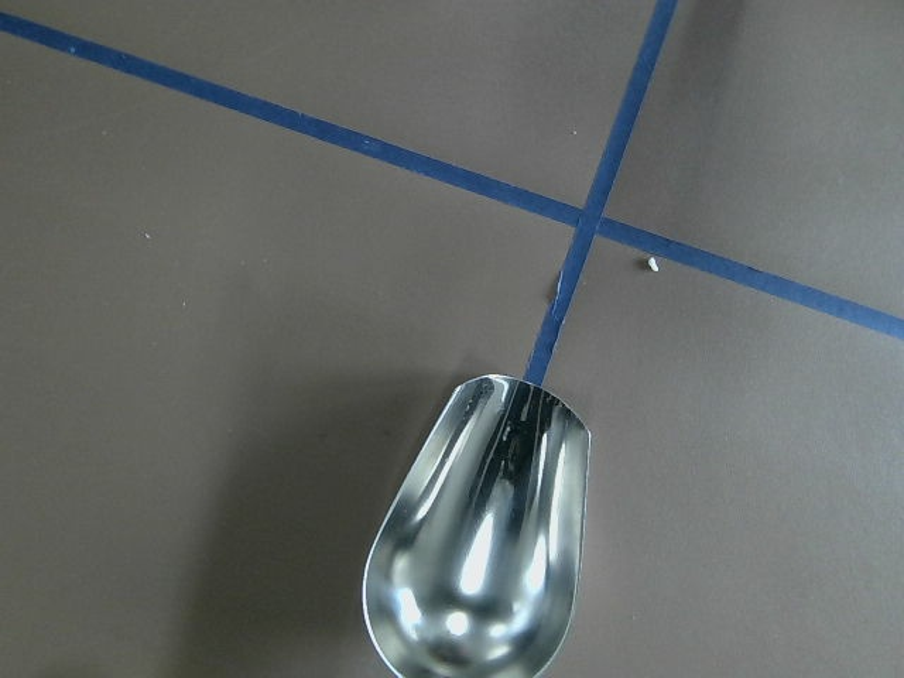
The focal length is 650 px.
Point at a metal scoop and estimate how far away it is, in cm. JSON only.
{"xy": [472, 568], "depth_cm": 31.4}
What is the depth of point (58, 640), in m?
0.34
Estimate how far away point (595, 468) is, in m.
0.34
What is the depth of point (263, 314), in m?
0.34
